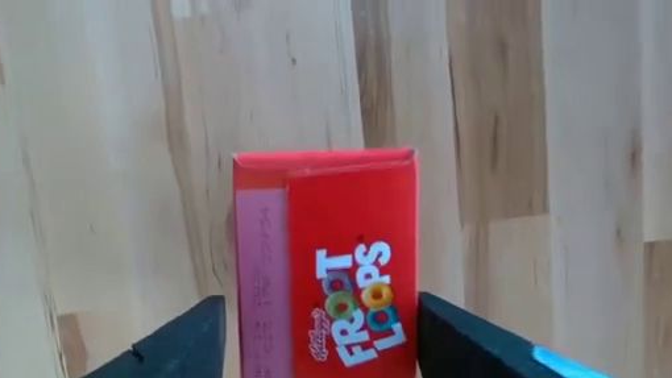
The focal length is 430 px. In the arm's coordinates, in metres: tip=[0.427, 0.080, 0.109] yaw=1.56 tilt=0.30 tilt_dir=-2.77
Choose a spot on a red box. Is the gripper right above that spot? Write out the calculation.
Red box: at (324, 290)
Going straight down, the gripper lands at: (324, 309)
Offset right in the image ~ 0.000 m
Offset up in the image ~ 0.007 m
Image right, in the arm's axes = (cos(yaw), sin(yaw)) = (cos(1.56), sin(1.56)) = (0.011, 1.000)
Image up, in the arm's axes = (-sin(yaw), cos(yaw)) = (-1.000, 0.011)
Move = offset right * image right + offset up * image up = 0.000 * (0.011, 1.000) + 0.007 * (-1.000, 0.011) = (-0.007, 0.000) m
Goal = tip + move = (0.427, 0.080) + (-0.007, 0.000) = (0.420, 0.080) m
Distance to move = sqrt((-0.007)**2 + 0.000**2) = 0.007 m
Lined up (within 0.02 m)? 0.007 < 0.02, so yes
